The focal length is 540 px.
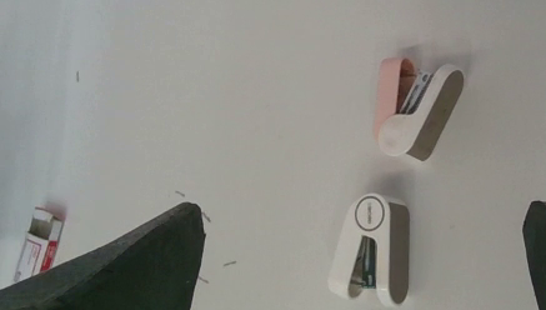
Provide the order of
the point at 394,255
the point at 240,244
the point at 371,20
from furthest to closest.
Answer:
the point at 240,244, the point at 371,20, the point at 394,255

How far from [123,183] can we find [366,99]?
25.8 cm

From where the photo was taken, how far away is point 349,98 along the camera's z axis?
37.2 cm

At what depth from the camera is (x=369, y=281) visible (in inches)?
12.29

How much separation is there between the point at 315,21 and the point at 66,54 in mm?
337

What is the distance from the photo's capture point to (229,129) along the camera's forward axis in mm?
442

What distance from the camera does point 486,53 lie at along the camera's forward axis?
1.020 ft

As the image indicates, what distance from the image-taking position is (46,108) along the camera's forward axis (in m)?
0.631

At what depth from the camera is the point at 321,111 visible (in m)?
0.385

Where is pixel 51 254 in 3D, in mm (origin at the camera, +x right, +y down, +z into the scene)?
(-206, 95, 557)

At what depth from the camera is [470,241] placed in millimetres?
296

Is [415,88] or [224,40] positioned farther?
[224,40]

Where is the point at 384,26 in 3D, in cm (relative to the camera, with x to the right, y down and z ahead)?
(7.7, -8.9, 36.4)

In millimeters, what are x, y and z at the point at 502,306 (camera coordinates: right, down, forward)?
(125, 83, 277)

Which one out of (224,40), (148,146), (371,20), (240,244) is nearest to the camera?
(371,20)

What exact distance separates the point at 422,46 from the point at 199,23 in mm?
227

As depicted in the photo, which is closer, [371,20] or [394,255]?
[394,255]

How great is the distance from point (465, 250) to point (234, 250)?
18.1 centimetres

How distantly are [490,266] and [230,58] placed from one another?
0.273m

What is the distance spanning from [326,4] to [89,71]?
0.297m

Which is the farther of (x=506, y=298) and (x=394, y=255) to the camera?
(x=394, y=255)

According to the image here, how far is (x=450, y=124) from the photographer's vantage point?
0.318 m

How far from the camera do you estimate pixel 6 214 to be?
63.9 centimetres
